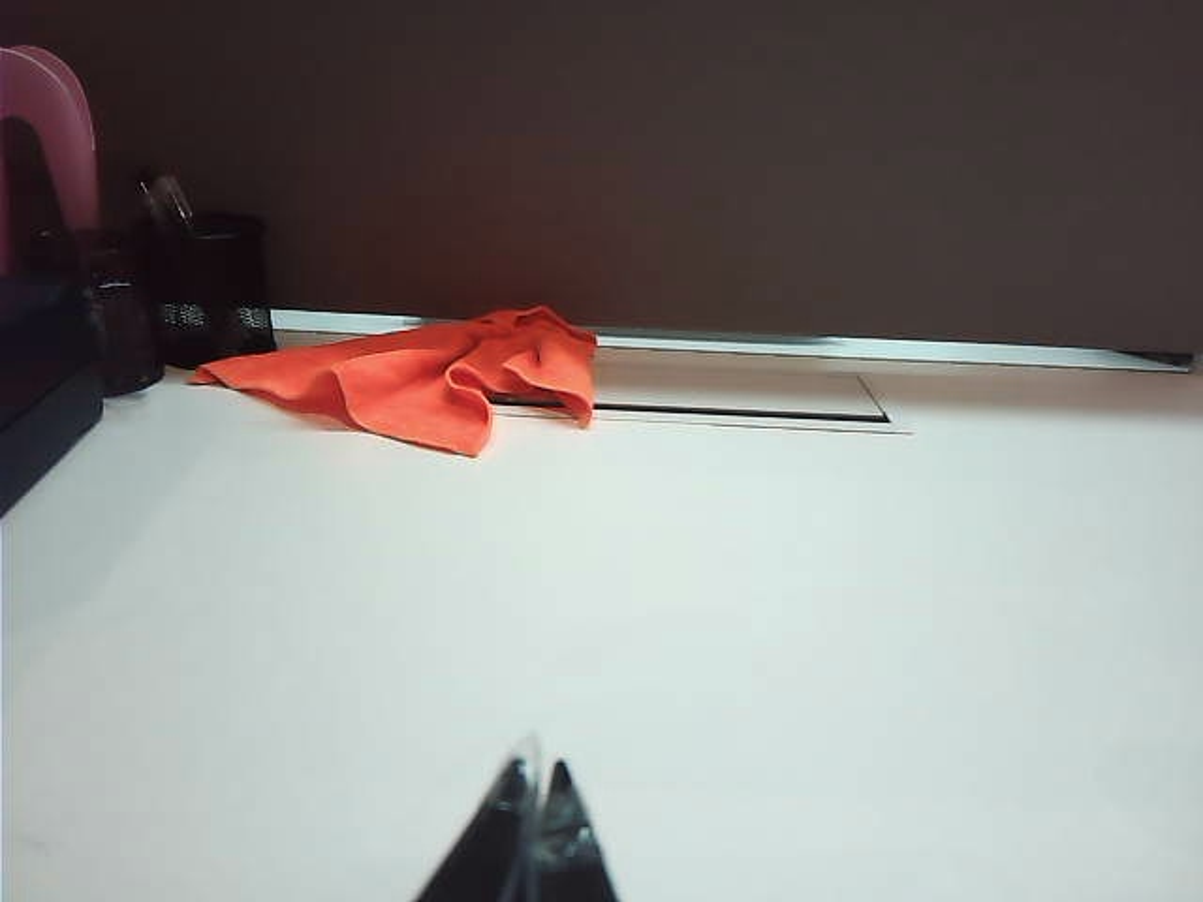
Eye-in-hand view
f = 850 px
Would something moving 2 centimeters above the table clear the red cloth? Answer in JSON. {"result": false}
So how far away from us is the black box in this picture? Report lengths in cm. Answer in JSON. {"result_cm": 47.9}
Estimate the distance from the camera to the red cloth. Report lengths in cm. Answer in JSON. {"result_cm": 59.1}
